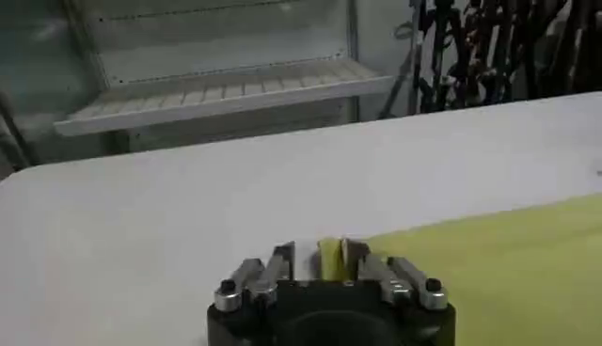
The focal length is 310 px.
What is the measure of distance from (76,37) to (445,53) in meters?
1.204

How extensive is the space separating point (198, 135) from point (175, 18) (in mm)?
413

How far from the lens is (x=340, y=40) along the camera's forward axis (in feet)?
3.815

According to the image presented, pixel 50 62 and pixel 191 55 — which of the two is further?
pixel 191 55

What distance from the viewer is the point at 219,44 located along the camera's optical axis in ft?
3.622

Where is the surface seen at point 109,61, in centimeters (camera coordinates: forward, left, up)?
(105.7, 66.1, 39.6)

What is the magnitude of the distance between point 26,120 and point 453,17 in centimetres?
120.3

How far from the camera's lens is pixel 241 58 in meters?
1.135

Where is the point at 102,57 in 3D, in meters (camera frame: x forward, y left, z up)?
(1.048, 0.681, 0.406)

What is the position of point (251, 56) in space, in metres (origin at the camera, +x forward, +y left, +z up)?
(1.140, 0.185, 0.442)

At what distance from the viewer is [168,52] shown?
108.1cm

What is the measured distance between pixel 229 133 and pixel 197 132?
0.125 meters

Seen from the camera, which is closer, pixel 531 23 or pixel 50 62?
pixel 50 62

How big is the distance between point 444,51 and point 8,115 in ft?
3.963

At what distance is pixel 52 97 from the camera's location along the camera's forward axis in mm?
819

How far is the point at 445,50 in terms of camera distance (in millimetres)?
1035

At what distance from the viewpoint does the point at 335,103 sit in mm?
1256

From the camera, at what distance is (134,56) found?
106.7 cm

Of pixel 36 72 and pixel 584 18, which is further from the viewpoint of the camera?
pixel 584 18

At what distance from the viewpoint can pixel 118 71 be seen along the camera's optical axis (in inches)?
42.34

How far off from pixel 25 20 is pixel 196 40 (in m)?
0.451
